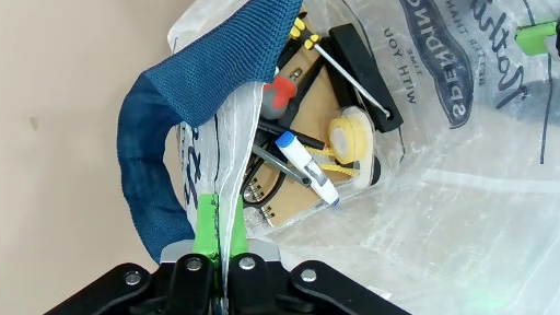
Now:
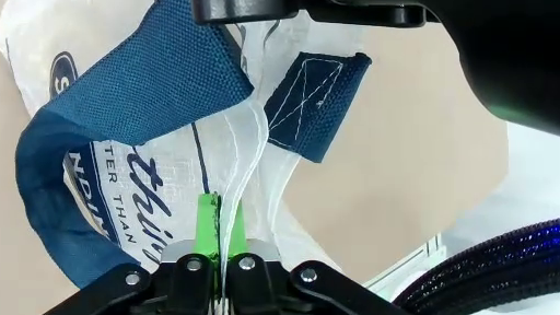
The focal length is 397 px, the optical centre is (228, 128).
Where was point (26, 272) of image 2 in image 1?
hidden
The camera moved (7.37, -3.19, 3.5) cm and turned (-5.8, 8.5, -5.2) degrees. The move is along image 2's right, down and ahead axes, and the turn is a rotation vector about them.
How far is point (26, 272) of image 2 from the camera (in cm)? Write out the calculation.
In image 1: hidden, so can't triangulate
Depth: about 35.5 cm
